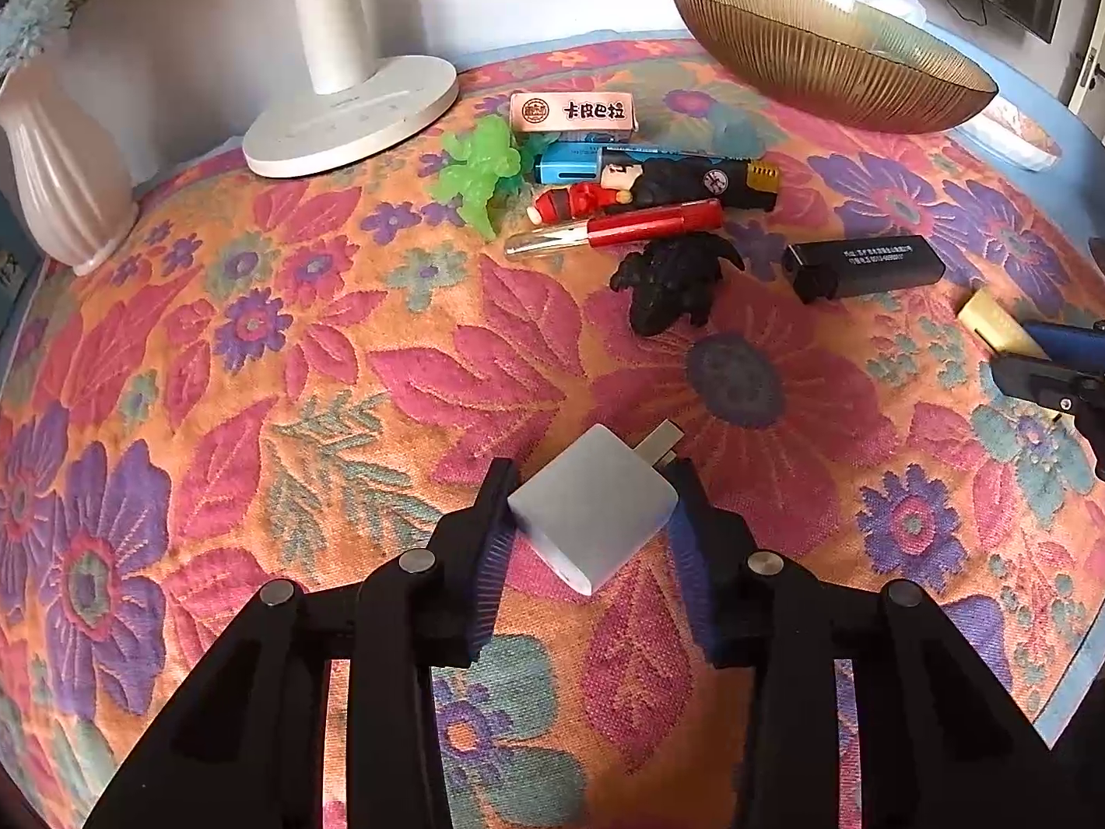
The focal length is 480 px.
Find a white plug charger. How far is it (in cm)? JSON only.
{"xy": [594, 514], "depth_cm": 9.8}
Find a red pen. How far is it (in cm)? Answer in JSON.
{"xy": [641, 223], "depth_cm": 15.4}
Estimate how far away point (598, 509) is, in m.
0.098
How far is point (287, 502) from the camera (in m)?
0.119
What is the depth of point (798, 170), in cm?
22.7
